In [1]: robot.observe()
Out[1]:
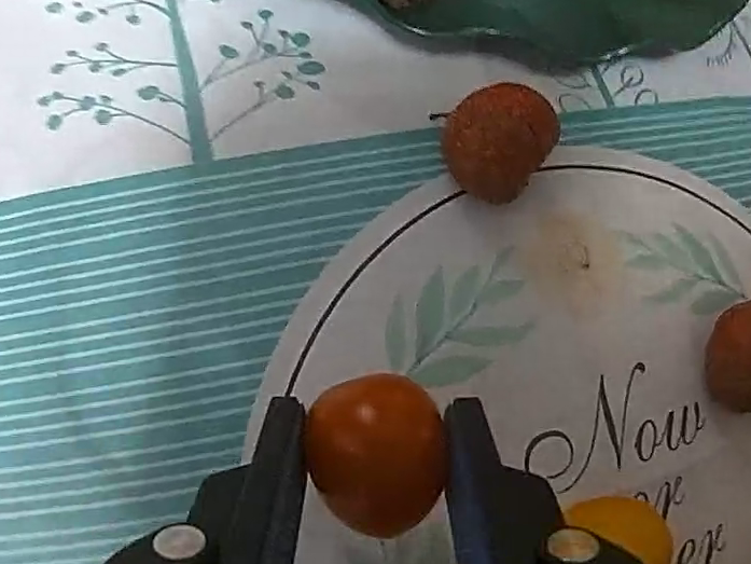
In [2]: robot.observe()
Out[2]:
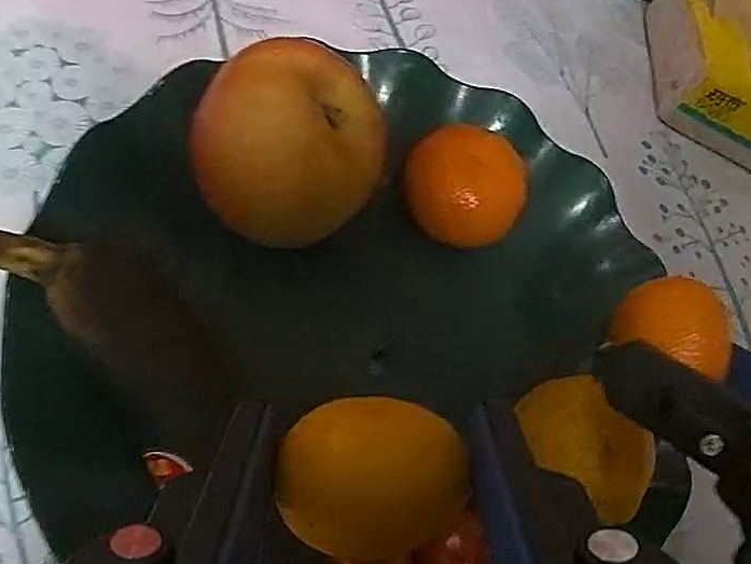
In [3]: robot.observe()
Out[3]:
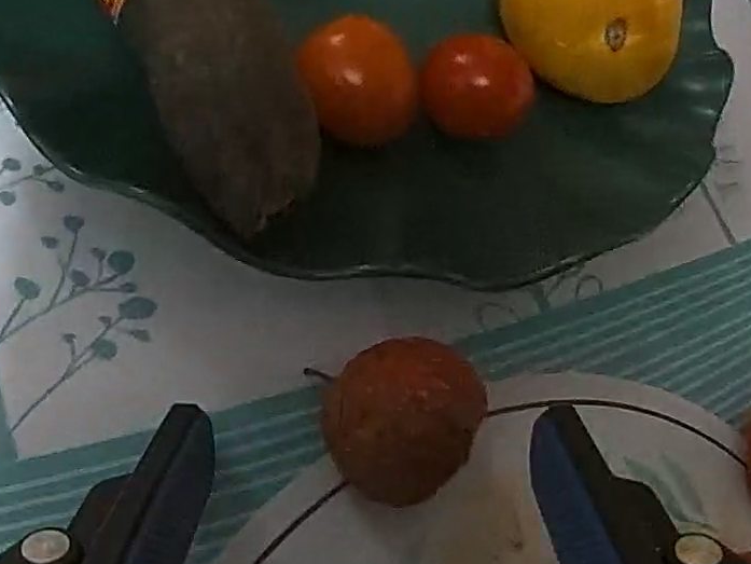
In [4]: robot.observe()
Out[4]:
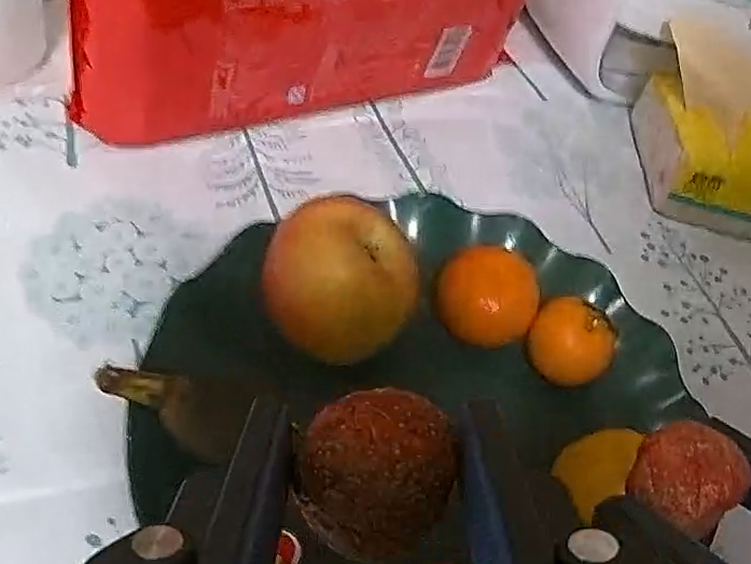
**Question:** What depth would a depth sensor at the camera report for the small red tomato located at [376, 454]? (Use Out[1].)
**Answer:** About 0.107 m.

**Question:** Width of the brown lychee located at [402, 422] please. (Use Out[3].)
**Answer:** About 0.032 m.

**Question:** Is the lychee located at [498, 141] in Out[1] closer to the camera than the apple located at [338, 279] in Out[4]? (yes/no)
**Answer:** Yes.

